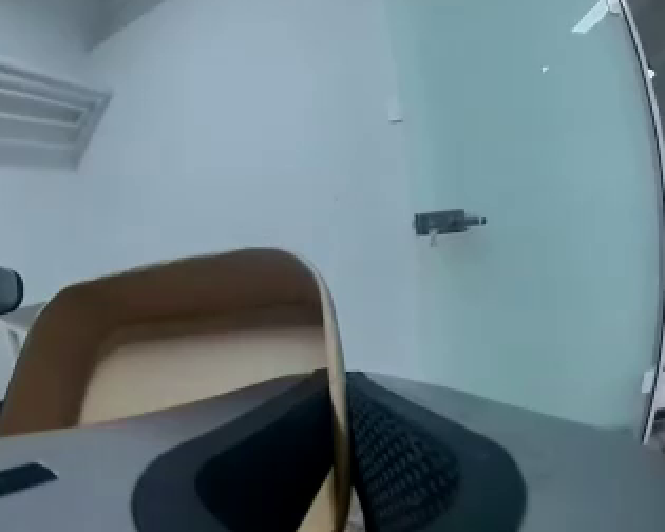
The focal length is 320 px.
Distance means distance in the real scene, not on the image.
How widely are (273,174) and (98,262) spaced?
1.64 m

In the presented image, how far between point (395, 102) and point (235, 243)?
1.05 metres

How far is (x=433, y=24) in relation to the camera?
105.1cm

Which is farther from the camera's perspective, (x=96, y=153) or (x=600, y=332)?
(x=96, y=153)

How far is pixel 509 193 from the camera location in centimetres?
107.1

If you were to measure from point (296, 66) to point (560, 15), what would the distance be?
120.3 centimetres

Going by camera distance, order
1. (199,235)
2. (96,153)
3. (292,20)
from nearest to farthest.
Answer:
(292,20) < (199,235) < (96,153)

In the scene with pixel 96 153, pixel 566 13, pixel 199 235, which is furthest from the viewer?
pixel 96 153

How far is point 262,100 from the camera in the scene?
1437 mm

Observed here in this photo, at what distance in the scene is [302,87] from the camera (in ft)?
4.46

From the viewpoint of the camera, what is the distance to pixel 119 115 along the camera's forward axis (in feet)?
6.01

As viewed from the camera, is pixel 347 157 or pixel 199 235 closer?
pixel 347 157

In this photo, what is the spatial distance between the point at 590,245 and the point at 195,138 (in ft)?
6.39

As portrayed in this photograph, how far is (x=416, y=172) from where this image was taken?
1158 millimetres

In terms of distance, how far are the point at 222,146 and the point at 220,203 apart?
305mm

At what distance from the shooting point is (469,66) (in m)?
1.04

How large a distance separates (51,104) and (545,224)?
123.31 inches

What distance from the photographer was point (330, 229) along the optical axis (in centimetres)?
143.1

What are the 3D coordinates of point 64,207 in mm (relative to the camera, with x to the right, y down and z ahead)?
(-2089, -377, 2042)

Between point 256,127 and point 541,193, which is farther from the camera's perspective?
point 256,127

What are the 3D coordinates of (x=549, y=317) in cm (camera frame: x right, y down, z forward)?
(81.5, 21.8, 108.9)

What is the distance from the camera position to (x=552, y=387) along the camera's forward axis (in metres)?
1.12

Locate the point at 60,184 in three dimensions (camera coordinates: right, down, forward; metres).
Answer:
(-2.122, -0.553, 1.993)
